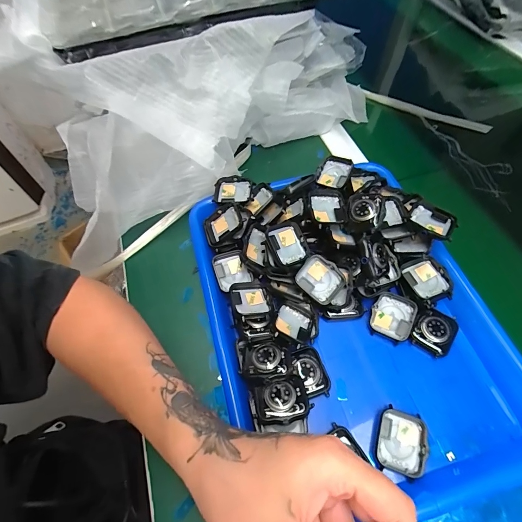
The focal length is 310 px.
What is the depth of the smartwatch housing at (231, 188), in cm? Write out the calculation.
Edges: (214, 189), (252, 189)
Real span ≈ 4.3 cm
Span in pixels = 252 - 214 = 38 px
Depth = focal length · real span / span in pixels = 310 · 4.3 / 38 = 35.1 cm
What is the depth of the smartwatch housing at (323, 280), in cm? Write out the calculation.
Edges: (302, 265), (337, 293)
Real span ≈ 4.4 cm
Span in pixels = √((337 - 302)² + (293 - 265)²) = 45 px
Depth = focal length · real span / span in pixels = 310 · 4.4 / 45 = 30.3 cm
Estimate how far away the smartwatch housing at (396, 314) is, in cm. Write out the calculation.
Edges: (371, 308), (413, 324)
Real span ≈ 4.4 cm
Span in pixels = √((413 - 371)² + (324 - 308)²) = 45 px
Depth = focal length · real span / span in pixels = 310 · 4.4 / 45 = 30.3 cm
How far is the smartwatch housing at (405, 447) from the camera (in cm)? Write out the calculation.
Edges: (402, 411), (402, 475)
Real span ≈ 5.1 cm
Span in pixels = 475 - 411 = 64 px
Depth = focal length · real span / span in pixels = 310 · 5.1 / 64 = 24.7 cm
